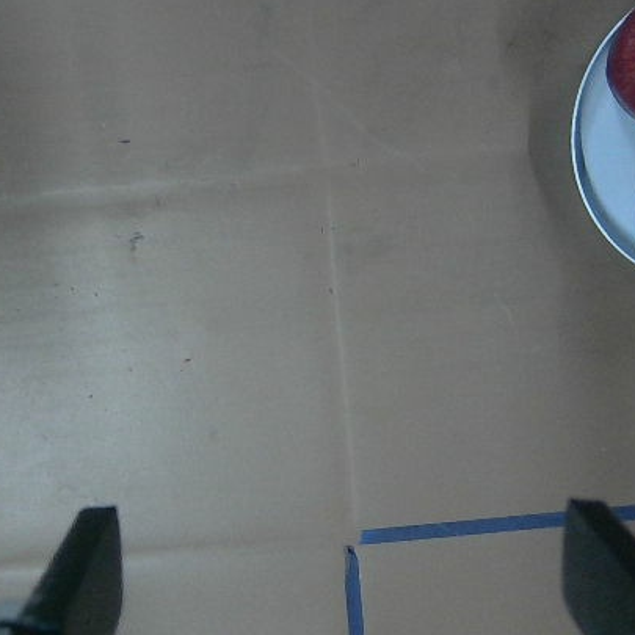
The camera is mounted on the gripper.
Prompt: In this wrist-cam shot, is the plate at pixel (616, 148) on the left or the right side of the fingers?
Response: Measured against the claw, the plate at pixel (616, 148) lies right.

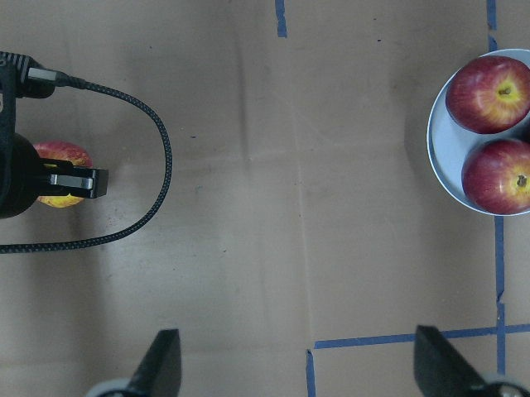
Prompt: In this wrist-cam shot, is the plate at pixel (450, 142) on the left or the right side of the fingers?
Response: Measured against the claw, the plate at pixel (450, 142) lies right.

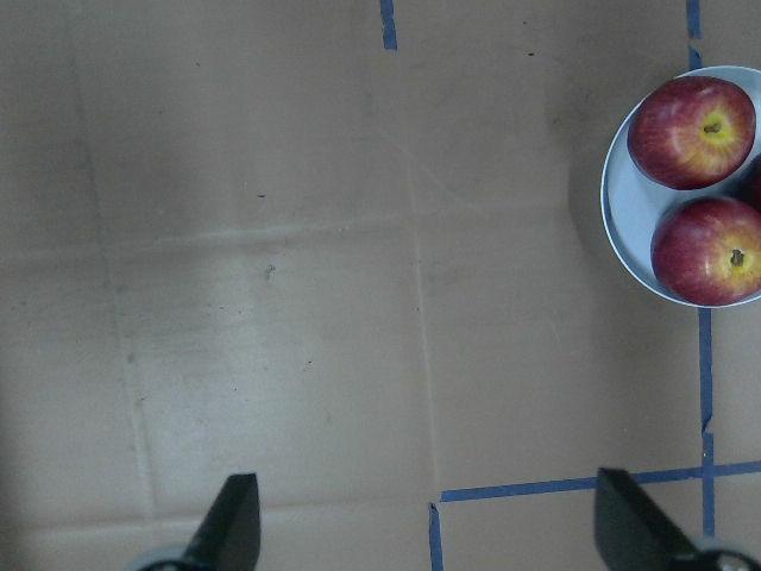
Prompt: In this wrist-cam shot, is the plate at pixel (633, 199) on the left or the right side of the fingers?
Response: Measured against the claw, the plate at pixel (633, 199) lies right.

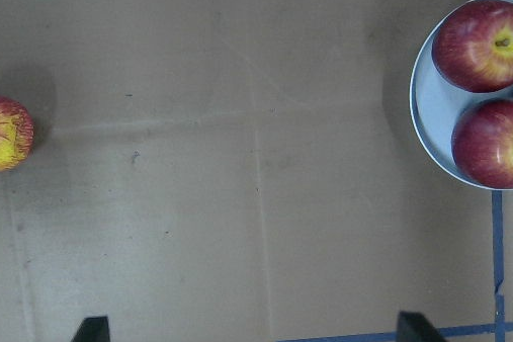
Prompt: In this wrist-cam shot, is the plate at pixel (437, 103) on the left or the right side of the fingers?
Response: Measured against the claw, the plate at pixel (437, 103) lies right.

